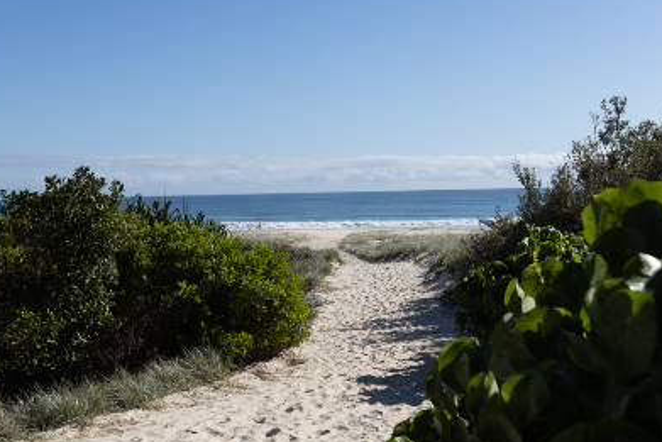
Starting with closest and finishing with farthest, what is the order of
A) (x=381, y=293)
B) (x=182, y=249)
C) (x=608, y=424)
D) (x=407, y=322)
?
1. (x=608, y=424)
2. (x=182, y=249)
3. (x=407, y=322)
4. (x=381, y=293)

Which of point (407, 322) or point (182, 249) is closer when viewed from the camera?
point (182, 249)

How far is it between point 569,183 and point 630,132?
15.6 feet

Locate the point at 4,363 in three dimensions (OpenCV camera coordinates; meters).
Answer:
(-3.65, 1.58, 6.13)

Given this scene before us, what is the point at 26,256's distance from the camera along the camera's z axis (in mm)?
6626

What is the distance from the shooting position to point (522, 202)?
42.4ft

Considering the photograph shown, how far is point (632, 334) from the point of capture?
2.17 feet

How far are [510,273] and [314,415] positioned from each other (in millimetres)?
2561

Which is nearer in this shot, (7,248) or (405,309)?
(7,248)

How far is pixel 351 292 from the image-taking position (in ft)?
50.1

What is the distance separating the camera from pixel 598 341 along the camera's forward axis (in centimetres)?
71

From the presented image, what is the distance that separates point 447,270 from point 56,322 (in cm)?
1136

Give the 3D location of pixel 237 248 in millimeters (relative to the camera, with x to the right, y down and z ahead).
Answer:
(-1476, 420, 8605)

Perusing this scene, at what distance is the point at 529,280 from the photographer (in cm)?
114

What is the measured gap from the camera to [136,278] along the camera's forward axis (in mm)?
7604

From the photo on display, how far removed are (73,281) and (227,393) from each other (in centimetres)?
236

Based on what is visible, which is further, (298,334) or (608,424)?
(298,334)

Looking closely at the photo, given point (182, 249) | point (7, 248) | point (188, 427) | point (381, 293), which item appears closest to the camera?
point (188, 427)

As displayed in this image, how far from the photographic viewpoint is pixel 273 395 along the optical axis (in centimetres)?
649

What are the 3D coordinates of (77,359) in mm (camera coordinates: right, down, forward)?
(-3052, 1658, 6602)

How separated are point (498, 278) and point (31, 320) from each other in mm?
5245

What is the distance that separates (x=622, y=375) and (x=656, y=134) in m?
17.5

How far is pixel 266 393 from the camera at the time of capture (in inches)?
259
